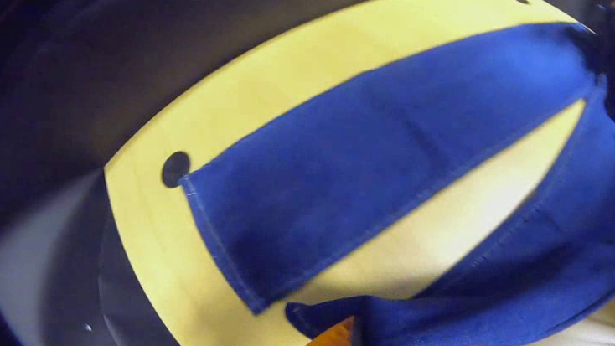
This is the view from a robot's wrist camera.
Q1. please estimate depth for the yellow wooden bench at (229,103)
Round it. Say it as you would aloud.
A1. thirty-nine centimetres

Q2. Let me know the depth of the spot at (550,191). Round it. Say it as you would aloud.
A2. twenty-two centimetres

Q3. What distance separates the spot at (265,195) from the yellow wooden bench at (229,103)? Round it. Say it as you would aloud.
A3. eighteen centimetres

